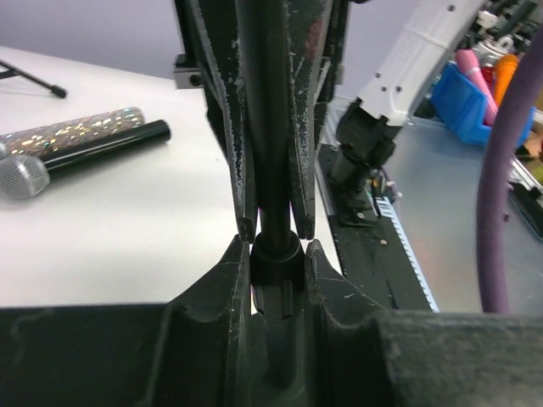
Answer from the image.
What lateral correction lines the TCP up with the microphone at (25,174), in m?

0.28 metres to the left

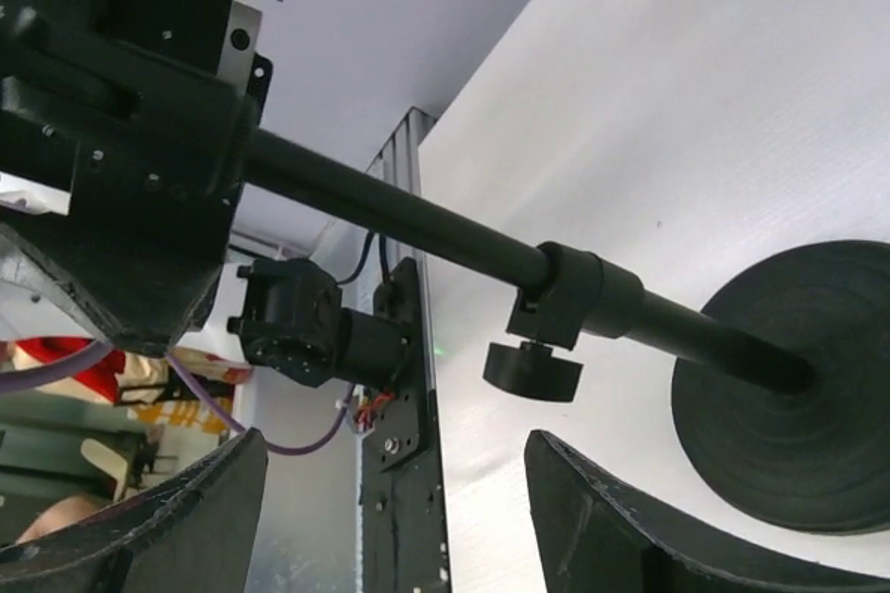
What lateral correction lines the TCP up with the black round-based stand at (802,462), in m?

0.15 metres to the right

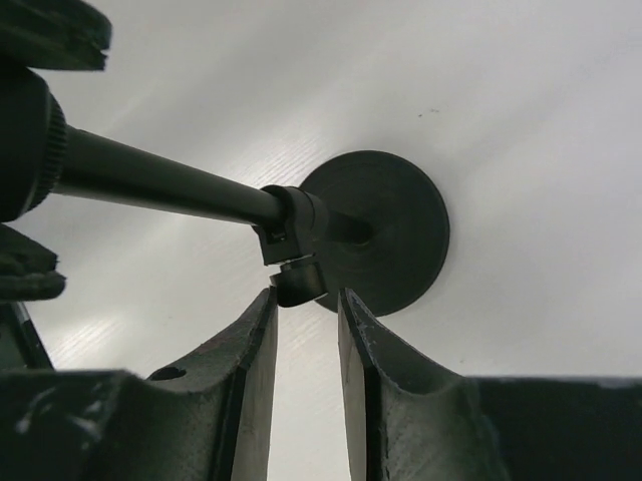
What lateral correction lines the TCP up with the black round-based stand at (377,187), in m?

0.04 metres to the right

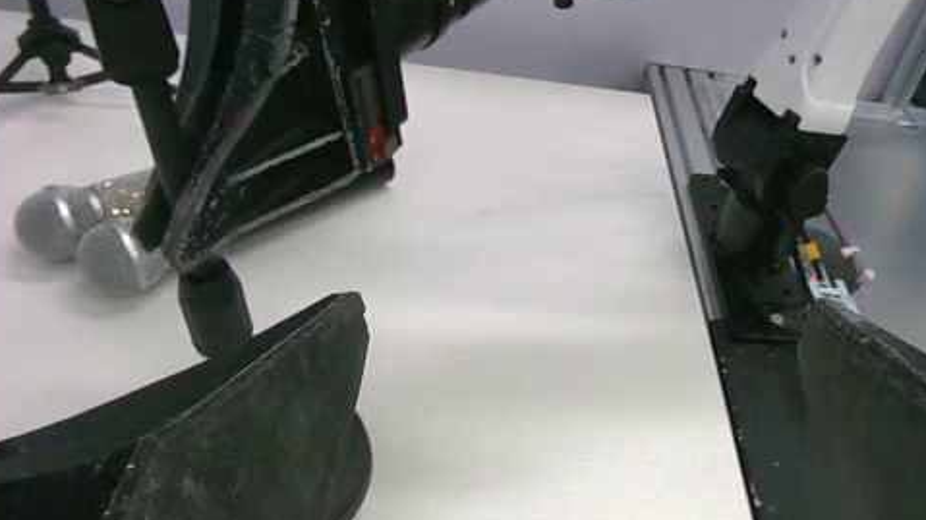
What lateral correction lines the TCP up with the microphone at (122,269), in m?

0.29 metres to the left

